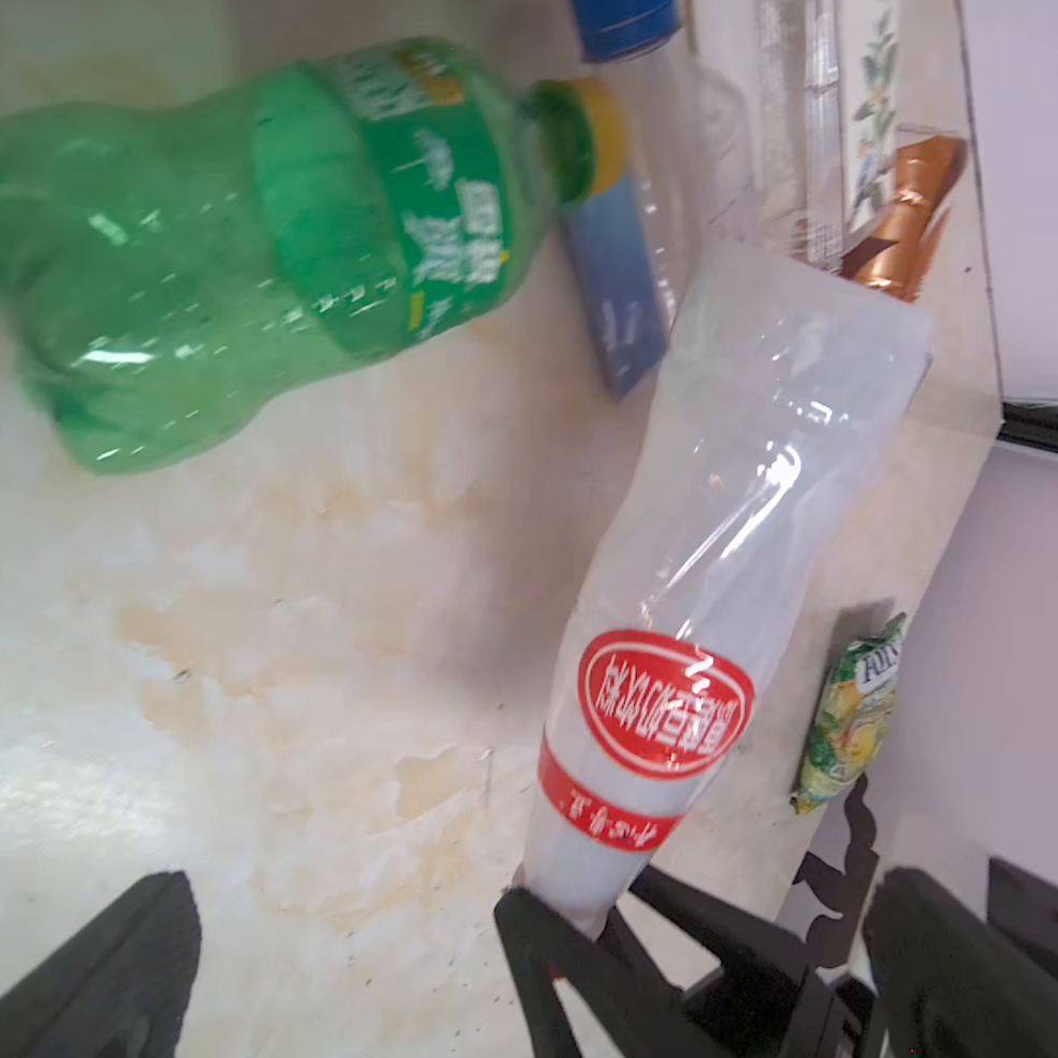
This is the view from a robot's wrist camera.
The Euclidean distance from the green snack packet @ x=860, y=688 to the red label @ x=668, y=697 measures 48.7 centimetres.
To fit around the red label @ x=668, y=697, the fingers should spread 4.1 centimetres.
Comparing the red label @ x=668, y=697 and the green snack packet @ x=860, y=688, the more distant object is the green snack packet.
